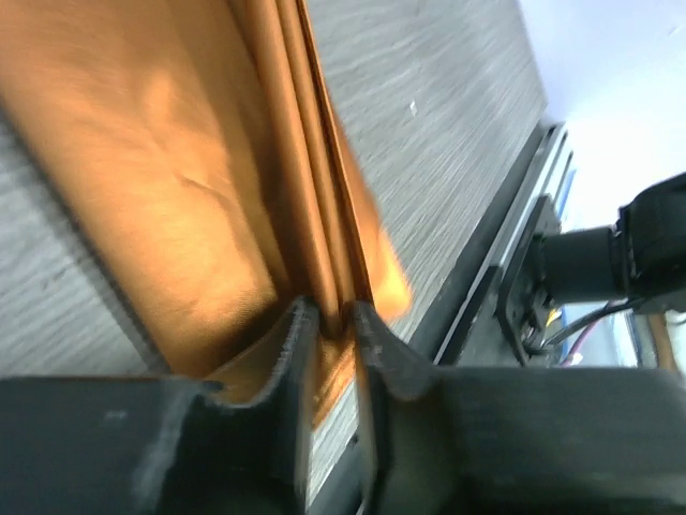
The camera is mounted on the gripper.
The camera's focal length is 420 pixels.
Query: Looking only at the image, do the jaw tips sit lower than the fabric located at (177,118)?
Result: yes
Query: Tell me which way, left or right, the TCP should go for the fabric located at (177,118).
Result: left
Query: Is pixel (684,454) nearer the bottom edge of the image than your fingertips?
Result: yes
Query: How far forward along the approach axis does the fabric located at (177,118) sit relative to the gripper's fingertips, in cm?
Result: 3 centimetres
